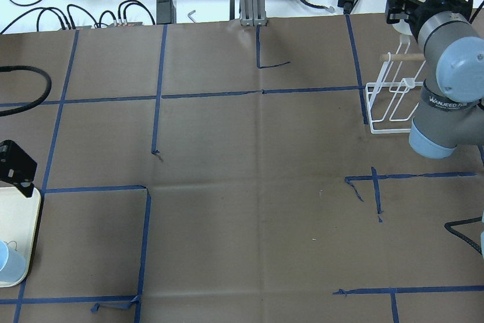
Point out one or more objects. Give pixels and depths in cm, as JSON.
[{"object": "black power adapter", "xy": [165, 10], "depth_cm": 121.0}]
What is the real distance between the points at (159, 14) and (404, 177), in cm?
83.2
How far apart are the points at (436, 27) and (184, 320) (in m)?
0.656
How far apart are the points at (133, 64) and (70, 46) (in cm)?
19.3
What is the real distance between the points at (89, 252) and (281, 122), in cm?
50.3
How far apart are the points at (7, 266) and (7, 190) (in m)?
0.218
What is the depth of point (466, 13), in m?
0.628
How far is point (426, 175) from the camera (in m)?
0.868
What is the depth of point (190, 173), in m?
0.903
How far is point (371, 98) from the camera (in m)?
0.926
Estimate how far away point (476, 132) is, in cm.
61.8
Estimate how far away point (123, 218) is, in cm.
86.9
